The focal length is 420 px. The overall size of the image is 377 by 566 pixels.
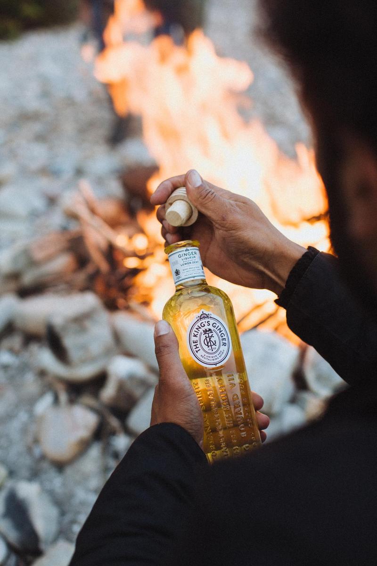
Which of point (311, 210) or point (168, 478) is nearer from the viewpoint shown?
point (168, 478)

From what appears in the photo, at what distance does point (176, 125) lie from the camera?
3.99m

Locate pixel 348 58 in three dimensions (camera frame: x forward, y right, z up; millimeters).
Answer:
(713, 272, 383)

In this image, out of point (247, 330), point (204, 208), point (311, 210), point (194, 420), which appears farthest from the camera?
point (311, 210)

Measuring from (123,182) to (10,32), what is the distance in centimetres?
666

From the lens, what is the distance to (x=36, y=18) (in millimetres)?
8836

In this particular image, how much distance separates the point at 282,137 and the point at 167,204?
4.56 meters

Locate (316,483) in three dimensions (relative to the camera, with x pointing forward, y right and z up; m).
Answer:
(0.57, 0.17, -0.27)

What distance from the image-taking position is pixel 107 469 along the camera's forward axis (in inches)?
80.9

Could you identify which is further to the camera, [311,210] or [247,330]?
[311,210]

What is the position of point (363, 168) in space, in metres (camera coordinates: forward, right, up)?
(0.75, 0.31, 0.20)

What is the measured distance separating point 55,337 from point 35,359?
39 centimetres

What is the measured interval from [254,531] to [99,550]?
0.37 m

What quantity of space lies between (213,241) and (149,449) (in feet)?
2.71

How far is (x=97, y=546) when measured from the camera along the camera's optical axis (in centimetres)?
77

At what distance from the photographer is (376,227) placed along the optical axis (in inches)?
29.7

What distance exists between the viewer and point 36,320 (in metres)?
2.64

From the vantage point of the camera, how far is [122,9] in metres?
4.93

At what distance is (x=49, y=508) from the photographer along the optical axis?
1.86 meters

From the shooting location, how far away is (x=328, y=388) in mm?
2293

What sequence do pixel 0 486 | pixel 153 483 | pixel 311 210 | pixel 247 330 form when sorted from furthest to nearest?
1. pixel 311 210
2. pixel 247 330
3. pixel 0 486
4. pixel 153 483

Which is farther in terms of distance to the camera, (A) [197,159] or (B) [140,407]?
(A) [197,159]

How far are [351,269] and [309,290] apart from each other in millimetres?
440
